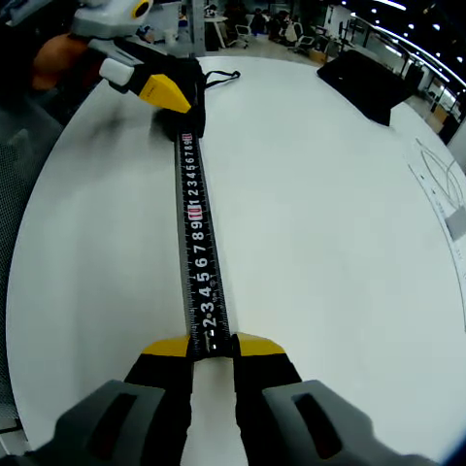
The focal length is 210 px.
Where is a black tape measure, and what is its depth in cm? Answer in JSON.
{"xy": [204, 296], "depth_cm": 12.2}
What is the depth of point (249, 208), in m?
0.170
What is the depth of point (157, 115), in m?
0.243
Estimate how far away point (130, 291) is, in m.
0.142
